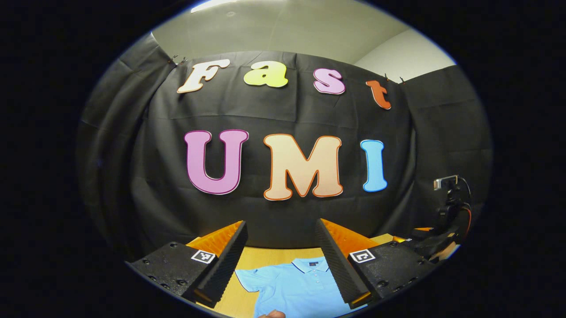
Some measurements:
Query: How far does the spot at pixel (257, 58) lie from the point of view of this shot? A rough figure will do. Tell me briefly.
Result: 26 in from the camera.
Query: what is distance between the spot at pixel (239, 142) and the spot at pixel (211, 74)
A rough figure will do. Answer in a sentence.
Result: It comes to 24 in.
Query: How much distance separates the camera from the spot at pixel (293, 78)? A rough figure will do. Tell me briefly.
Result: Roughly 26 in.
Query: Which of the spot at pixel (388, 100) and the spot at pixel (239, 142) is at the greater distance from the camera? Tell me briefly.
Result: The spot at pixel (388, 100).
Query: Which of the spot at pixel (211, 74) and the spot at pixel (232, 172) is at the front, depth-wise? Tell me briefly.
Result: The spot at pixel (232, 172), it seems.
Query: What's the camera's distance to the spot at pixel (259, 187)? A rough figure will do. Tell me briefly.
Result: Around 22 in.
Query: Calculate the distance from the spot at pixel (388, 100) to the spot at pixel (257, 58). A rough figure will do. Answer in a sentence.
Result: They're about 36 in apart.
